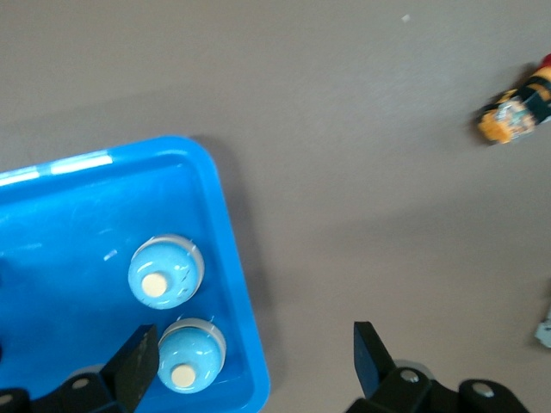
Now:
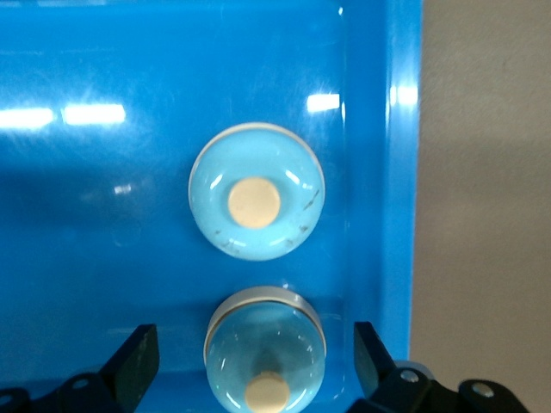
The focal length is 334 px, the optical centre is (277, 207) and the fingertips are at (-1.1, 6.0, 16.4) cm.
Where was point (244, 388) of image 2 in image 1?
[172, 375]
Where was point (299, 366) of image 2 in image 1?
[200, 360]
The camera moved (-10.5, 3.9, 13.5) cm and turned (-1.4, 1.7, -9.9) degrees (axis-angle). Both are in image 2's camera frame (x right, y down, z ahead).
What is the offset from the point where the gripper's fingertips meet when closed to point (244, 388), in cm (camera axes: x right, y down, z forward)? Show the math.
In image 1: (172, 375)
Lens distortion: small
Corrected for the turn = (172, 375) rotated by (1.4, -1.7, 9.9) degrees = (136, 345)
Shift in x = 136 - 244 = -108 px
Pixels from centre = 136 - 277 = -141 px
Depth = (focal length * move right - pixels from centre * move ahead) / shift = (334 * (-10.5) - (-141) * 13.5) / (-108) = (-3507 - (-1903.5)) / (-108) = -1603.5 / (-108) = 14.8 cm
Right of the camera = (x - centre x) * depth / focal length = (244 - 277) * 14.8 / 334 = -1.5 cm
Down from the camera = (y - centre y) * depth / focal length = (388 - 207) * 14.8 / 334 = 8.0 cm
Offset = (right, down, depth) - fingertips = (-1.5, 8.0, 14.8) - (-1.1, 6.0, 16.4) = (-0.4, 2.0, -1.6) cm
Between the fingers? no
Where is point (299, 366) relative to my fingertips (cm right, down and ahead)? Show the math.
In image 1: (200, 360)
Lens distortion: small
Corrected for the turn = (200, 360) rotated by (1.4, -1.7, 9.9) degrees = (166, 335)
Shift in x = 166 - 299 = -133 px
Pixels from centre = 166 - 277 = -111 px
Depth = (focal length * move right - pixels from centre * move ahead) / shift = (334 * (-10.5) - (-111) * 13.5) / (-133) = (-3507 - (-1498.5)) / (-133) = -2008.5 / (-133) = 15.1 cm
Right of the camera = (x - centre x) * depth / focal length = (299 - 277) * 15.1 / 334 = 1.0 cm
Down from the camera = (y - centre y) * depth / focal length = (366 - 207) * 15.1 / 334 = 7.2 cm
Offset = (right, down, depth) - fingertips = (1.0, 7.2, 15.1) - (-1.1, 6.0, 16.4) = (2.1, 1.2, -1.3) cm
Between the fingers? maybe
